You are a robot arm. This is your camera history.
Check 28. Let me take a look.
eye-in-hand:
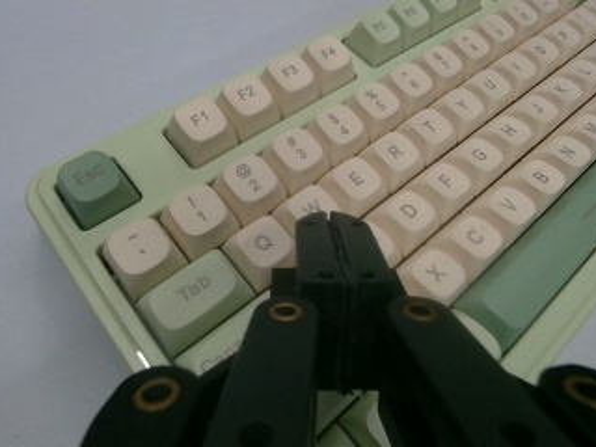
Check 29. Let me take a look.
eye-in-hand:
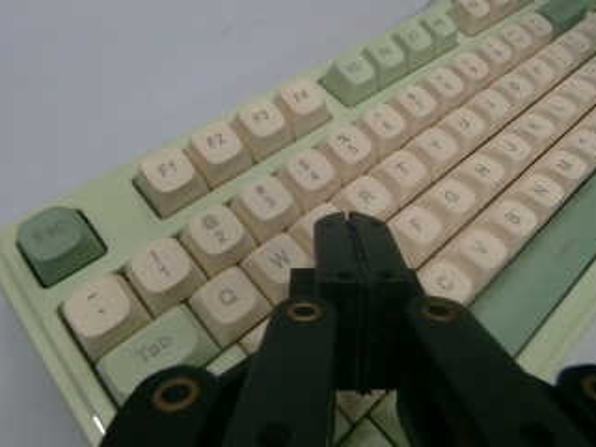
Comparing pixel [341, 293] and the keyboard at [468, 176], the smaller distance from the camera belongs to pixel [341, 293].
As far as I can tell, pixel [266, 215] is 0.127 metres from the camera.
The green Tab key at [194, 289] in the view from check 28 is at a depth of 0.106 metres.
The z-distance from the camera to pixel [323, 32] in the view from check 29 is 0.244 metres.
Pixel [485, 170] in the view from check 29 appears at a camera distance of 0.147 metres.
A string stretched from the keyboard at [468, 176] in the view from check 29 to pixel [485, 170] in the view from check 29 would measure 0.007 metres.
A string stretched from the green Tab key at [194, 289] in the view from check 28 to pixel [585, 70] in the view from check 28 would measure 0.182 metres.
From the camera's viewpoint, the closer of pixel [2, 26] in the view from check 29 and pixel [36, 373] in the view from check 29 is pixel [36, 373] in the view from check 29.
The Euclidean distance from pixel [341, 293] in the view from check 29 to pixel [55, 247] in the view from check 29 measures 0.086 metres.
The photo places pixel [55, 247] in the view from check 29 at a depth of 0.114 metres.
